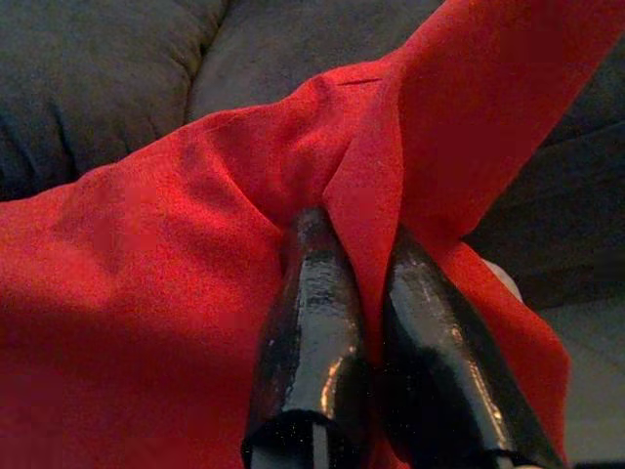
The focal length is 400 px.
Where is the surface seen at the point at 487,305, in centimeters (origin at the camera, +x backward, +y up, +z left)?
(-9.4, -1.9, -4.2)

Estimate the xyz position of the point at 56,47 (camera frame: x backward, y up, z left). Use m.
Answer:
(-0.261, 0.118, 0.169)

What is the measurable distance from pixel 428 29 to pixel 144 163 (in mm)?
93

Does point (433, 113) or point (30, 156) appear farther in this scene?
point (30, 156)

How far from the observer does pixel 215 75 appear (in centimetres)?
36.1

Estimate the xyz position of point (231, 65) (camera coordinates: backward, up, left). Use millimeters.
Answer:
(-360, 147, 73)

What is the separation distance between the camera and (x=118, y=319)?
8.7cm

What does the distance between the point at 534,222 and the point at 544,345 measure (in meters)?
0.241

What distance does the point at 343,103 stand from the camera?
10.9 cm

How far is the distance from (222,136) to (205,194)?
0.077 ft

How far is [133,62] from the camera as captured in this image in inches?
11.87

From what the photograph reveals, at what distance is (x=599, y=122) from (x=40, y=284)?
0.316 m

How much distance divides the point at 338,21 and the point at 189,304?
1.058ft

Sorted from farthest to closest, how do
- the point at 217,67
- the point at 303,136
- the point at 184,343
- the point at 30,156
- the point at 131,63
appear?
1. the point at 217,67
2. the point at 131,63
3. the point at 30,156
4. the point at 303,136
5. the point at 184,343

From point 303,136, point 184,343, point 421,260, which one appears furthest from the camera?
point 303,136

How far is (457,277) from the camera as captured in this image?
0.320 ft

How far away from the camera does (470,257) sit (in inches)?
4.01

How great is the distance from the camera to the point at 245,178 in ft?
0.362

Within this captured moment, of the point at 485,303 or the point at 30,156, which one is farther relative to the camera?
the point at 30,156

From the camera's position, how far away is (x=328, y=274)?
0.063 meters

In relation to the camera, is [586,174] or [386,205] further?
[586,174]

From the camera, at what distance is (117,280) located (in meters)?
0.092

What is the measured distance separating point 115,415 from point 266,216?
61 millimetres
